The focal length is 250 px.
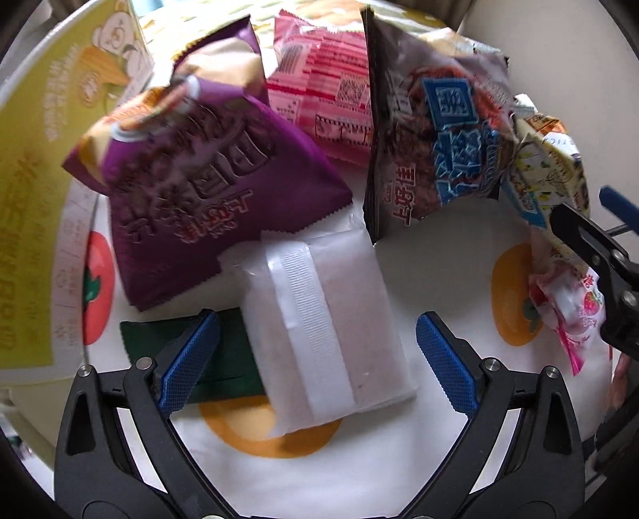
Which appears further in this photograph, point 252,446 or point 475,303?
point 475,303

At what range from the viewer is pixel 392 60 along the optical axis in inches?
2.45

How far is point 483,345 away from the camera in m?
0.123

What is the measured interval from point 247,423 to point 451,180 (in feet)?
0.472

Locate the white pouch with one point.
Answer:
[320,331]

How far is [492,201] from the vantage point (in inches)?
6.19

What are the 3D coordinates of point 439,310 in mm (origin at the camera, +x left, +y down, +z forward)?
(-71, 38, 129)

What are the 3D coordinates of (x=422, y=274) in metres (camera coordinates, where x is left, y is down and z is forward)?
(-0.061, 0.017, 0.136)

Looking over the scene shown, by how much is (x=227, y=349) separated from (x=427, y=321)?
9.3 centimetres

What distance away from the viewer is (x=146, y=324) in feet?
0.336

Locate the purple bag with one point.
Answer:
(208, 188)

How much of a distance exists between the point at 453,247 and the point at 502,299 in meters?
0.055

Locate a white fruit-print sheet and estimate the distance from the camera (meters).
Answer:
[447, 280], 0.135 meters

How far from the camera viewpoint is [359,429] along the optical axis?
9.8 cm

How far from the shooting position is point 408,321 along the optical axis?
0.411 feet

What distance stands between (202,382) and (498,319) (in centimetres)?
18.3

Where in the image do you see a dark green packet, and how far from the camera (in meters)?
(224, 359), 0.102 meters

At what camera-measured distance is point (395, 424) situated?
10.0 cm

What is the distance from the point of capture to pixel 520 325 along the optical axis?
0.129 metres

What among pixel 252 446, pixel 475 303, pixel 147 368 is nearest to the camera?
pixel 147 368

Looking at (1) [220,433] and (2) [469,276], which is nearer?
(1) [220,433]
